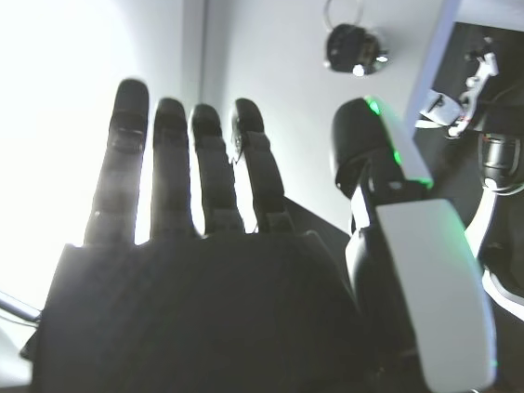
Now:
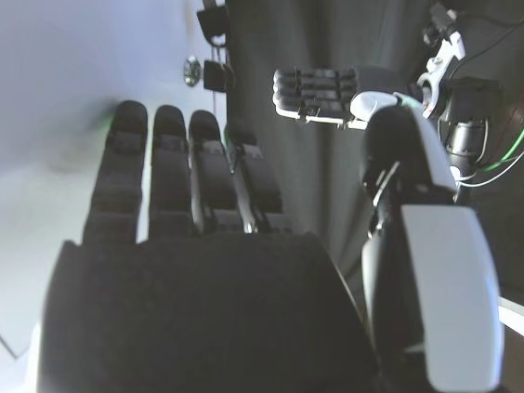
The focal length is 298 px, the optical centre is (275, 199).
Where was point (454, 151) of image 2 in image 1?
[490, 165]
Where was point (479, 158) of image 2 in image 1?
[512, 171]
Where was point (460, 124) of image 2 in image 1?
[495, 141]
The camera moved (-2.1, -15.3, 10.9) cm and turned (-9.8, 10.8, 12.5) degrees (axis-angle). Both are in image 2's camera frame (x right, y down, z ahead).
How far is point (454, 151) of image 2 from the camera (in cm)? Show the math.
In image 1: (490, 165)
Lens distortion: too large to triangulate
Depth ≈ 43.8 cm
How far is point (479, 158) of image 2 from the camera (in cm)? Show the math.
In image 1: (512, 171)
Lens distortion: too large to triangulate
Depth ≈ 43.1 cm
